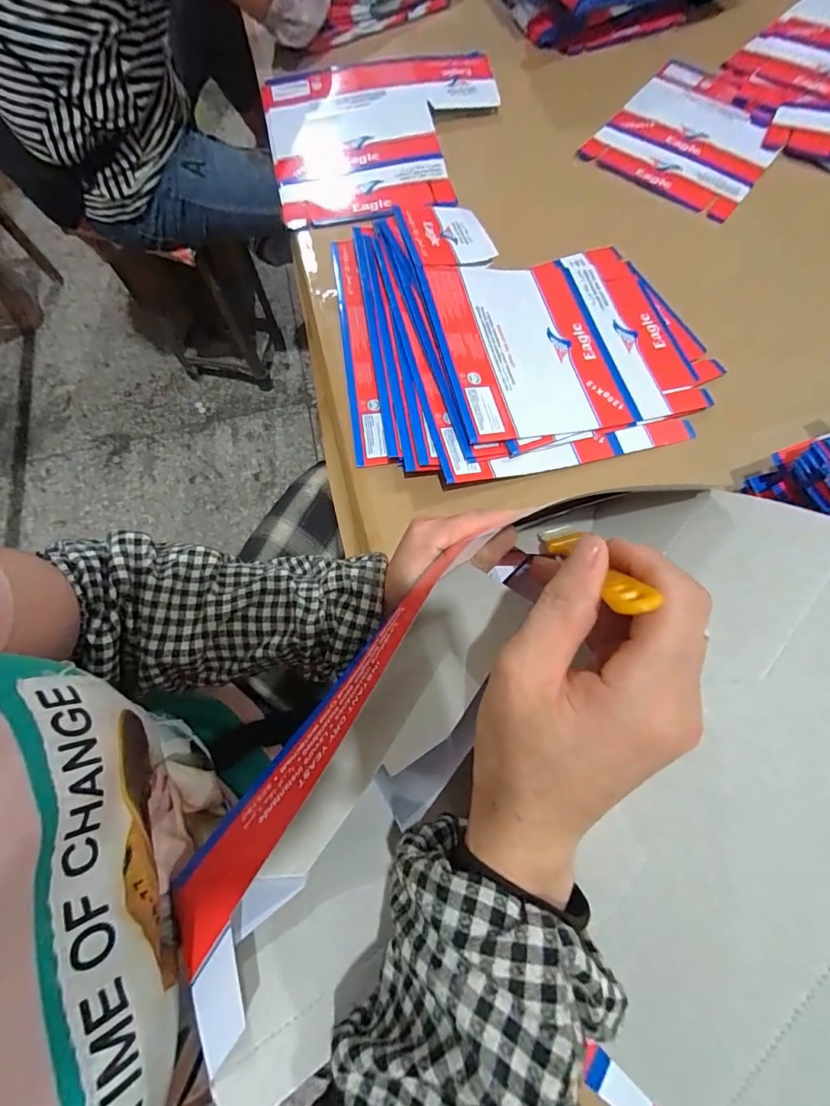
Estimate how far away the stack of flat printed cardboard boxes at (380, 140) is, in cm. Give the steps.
Opposite edges: (269, 145), (500, 105)
True size: about 33.9 cm
Size in the image = sqrt((500 - 269)^2 + (145 - 105)^2) = 234 px
Focal length: about 450 px
Depth = focal length * true size / size in the image = 450 * 33.9 / 234 = 65.2 cm
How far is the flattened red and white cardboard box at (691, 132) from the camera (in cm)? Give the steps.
Opposite edges: (629, 100), (745, 196)
True size: about 22.1 cm
Size in the image = sqrt((745 - 629)^2 + (196 - 100)^2) = 151 px
Depth = focal length * true size / size in the image = 450 * 22.1 / 151 = 65.9 cm
